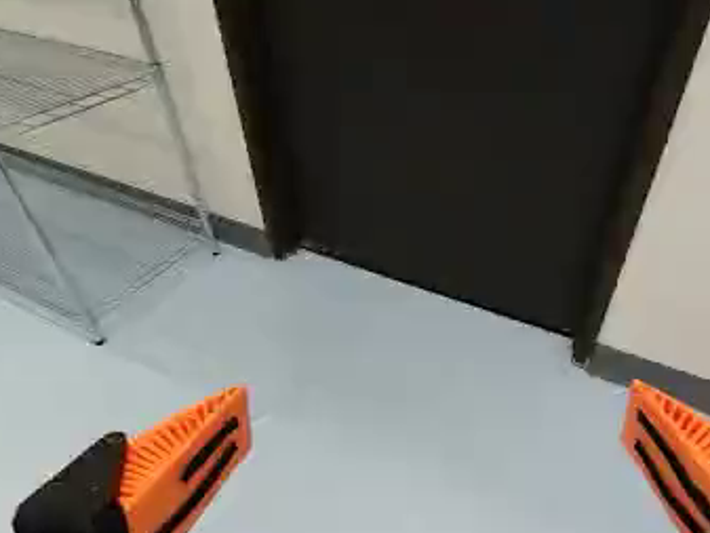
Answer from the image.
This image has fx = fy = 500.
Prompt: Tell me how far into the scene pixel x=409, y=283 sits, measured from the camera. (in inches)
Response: approx. 57.1 inches

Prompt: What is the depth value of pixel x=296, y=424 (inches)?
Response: approx. 44.4 inches

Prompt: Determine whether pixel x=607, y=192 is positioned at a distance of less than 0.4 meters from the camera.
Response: no

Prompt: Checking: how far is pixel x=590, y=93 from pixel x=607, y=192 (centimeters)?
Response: approx. 20.5 centimeters

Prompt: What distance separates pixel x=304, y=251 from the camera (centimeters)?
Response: approx. 161.7 centimeters

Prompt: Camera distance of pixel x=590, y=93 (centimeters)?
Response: approx. 89.3 centimeters

